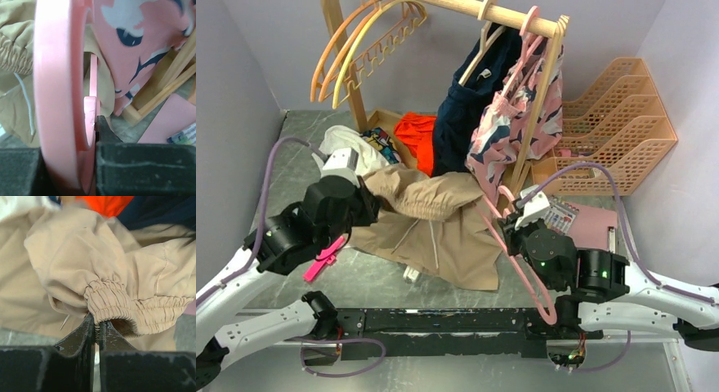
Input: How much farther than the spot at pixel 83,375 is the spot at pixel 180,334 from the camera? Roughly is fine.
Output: ~0.43 metres
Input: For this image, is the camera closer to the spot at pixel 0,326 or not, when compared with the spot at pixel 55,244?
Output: nope
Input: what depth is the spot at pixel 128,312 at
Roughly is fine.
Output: ~0.13 metres
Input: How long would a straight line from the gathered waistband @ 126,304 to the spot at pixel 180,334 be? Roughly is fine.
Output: ~0.43 metres
